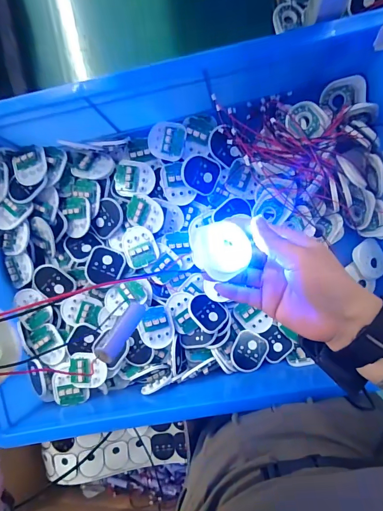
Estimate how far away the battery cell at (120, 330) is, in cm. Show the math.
Edge pixels: (139, 302), (102, 361)
Actual size: about 5.0 cm
Size in the image = sqrt((139 - 102)^2 + (361 - 302)^2) = 70 px
Focal length: about 340 px
Distance = focal length * actual size / size in the image = 340 * 5.0 / 70 = 24.3 cm
